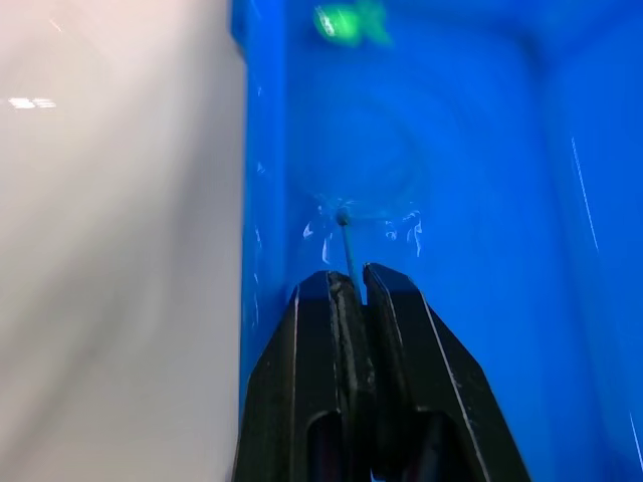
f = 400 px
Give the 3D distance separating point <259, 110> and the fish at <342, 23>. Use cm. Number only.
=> 10.3
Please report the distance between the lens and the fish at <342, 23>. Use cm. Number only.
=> 17.5
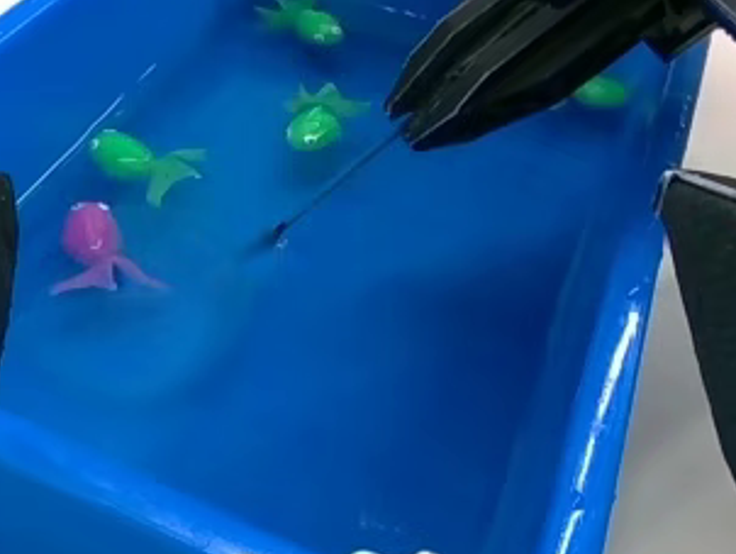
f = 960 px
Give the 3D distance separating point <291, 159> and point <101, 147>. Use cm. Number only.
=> 6.0
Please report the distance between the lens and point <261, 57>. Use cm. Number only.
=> 35.4
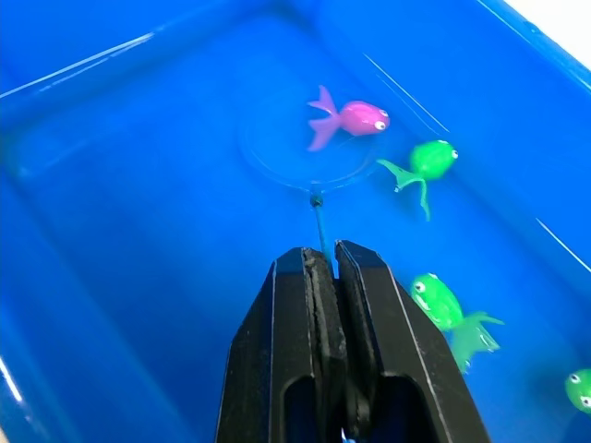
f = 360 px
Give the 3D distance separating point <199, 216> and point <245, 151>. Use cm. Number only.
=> 3.7
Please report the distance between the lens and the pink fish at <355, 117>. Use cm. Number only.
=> 17.0
